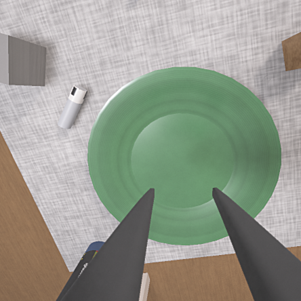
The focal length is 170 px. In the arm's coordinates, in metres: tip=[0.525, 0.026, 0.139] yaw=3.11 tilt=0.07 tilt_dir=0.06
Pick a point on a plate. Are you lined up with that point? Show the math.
Plate: at (184, 152)
Where the gripper would land: (182, 153)
Gap right in the image ≈ 0.002 m
Gap up in the image ≈ 0.003 m
Image right, in the arm's axes = (cos(yaw), sin(yaw)) = (cos(3.11), sin(3.11)) = (-1.000, 0.032)
Image up, in the arm's axes = (-sin(yaw), cos(yaw)) = (-0.032, -1.000)
Move = gap right × image right + gap up × image up = 0.002 × (-1.000, 0.032) + 0.003 × (-0.032, -1.000) = (-0.002, -0.003) m
New position = tip + move = (0.525, 0.026) + (-0.002, -0.003) = (0.523, 0.023) m
Length of the move = √((-0.002)² + (-0.003)²) = 0.004 m
Lined up (within 0.02 m)? 0.004 < 0.02, so yes
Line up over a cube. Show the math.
Cube: at (1, 57)
Where the gripper would land: (182, 153)
Gap right in the image ≈ -0.159 m
Gap up in the image ≈ 0.102 m
Image right, in the arm's axes = (cos(yaw), sin(yaw)) = (cos(3.11), sin(3.11)) = (-1.000, 0.032)
Image up, in the arm's axes = (-sin(yaw), cos(yaw)) = (-0.032, -1.000)
Move = gap right × image right + gap up × image up = -0.159 × (-1.000, 0.032) + 0.102 × (-0.032, -1.000) = (0.156, -0.107) m
New position = tip + move = (0.525, 0.026) + (0.156, -0.107) = (0.681, -0.081) m
Length of the move = √(0.156² + (-0.107)²) = 0.189 m
Lined up already (within 0.02 m)? 0.189 ≥ 0.02, so no
